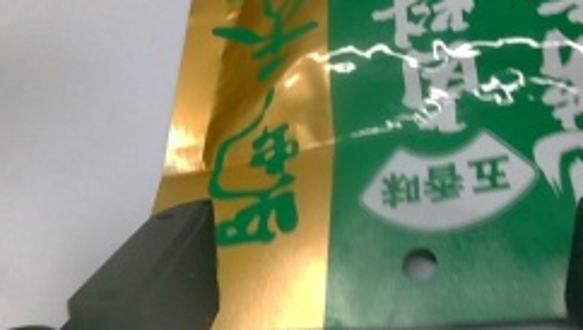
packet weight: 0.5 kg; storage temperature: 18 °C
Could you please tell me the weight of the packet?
The packet's weight is given as 0.5 kg.
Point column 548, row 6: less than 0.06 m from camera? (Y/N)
N
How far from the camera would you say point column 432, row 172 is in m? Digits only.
0.130
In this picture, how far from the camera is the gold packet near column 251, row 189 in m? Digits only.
0.152
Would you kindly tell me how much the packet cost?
I'm sorry, but the photo doesn't show what the packet cost.
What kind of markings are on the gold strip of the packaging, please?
Green Chinese characters
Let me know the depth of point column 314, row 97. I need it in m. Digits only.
0.156
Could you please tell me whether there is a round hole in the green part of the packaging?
Yes, there is a round hole in the green part.
